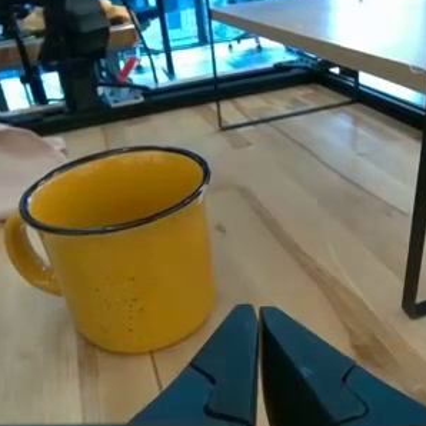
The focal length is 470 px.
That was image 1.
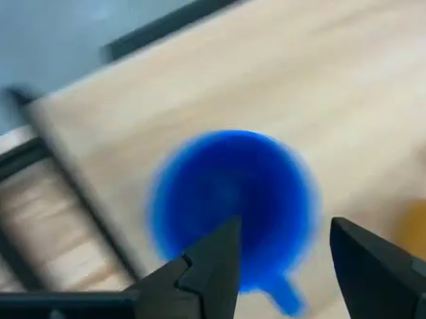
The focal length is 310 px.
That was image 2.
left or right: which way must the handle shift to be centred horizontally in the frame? Left.
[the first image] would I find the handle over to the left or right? Left.
